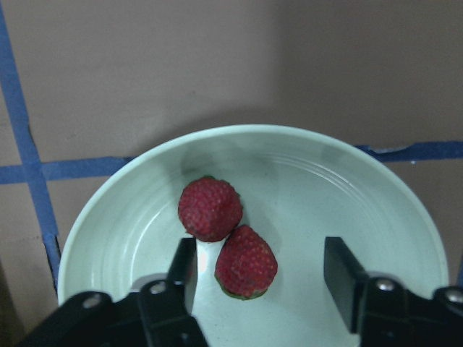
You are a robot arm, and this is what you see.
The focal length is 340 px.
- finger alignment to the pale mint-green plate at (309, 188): right by 2.7 cm, up by 2.3 cm
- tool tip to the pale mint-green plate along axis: 3.4 cm
